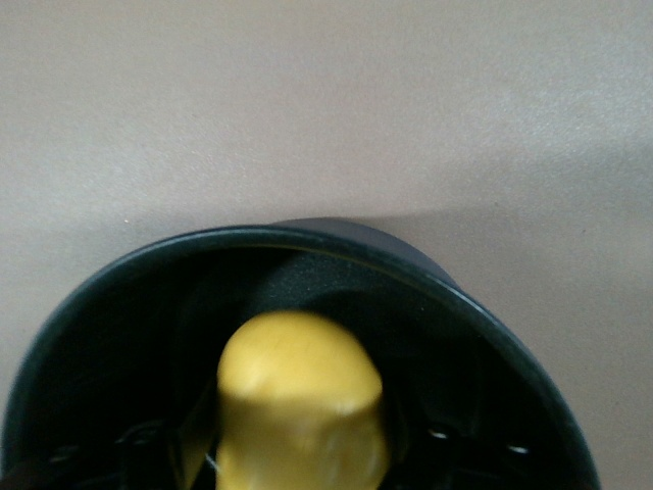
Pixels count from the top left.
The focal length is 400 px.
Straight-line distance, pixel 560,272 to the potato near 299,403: 119 millimetres.
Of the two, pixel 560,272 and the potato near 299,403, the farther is pixel 560,272.
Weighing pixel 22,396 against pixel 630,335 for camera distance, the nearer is pixel 22,396.
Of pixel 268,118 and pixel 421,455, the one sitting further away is pixel 268,118.
